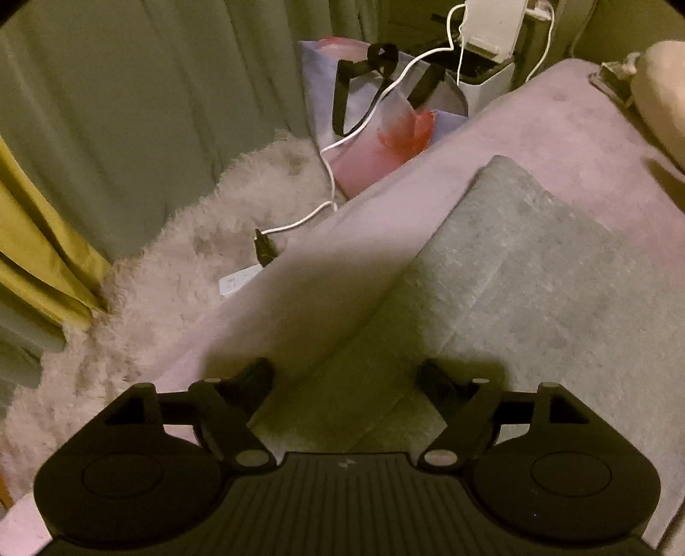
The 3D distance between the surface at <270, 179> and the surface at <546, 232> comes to 68.6 cm.
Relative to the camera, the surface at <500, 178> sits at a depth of 17.0 cm.
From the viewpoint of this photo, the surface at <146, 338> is 57.0 cm away.
